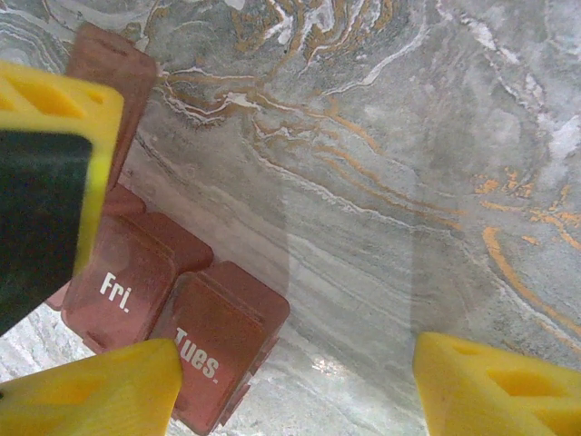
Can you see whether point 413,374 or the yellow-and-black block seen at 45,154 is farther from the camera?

That's point 413,374.

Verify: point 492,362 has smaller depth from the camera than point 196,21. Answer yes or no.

yes

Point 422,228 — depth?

9.4cm from the camera.

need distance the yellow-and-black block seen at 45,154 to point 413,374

About 9.8cm, straight-line.

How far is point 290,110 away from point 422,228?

They're about 5.0cm apart.

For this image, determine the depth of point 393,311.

Approximately 9.8cm.

